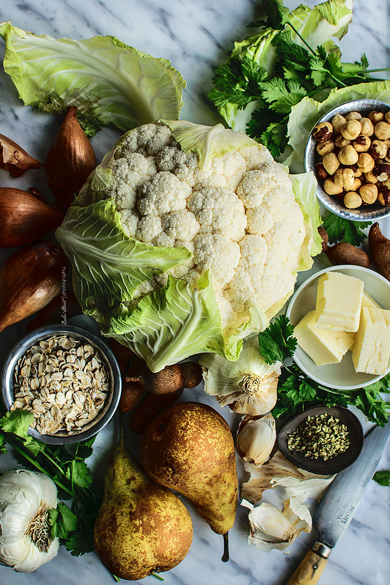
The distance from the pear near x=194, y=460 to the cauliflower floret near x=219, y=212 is 17.9 centimetres.
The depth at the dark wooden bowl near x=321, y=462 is 45.5 centimetres.
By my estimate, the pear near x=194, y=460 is 40.0 centimetres from the camera.
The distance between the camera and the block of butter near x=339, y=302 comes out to 41.9 centimetres.
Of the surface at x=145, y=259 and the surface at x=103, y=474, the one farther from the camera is the surface at x=103, y=474.
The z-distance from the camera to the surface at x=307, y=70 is 43.2 centimetres.
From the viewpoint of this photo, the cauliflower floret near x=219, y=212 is 35.4 centimetres away.
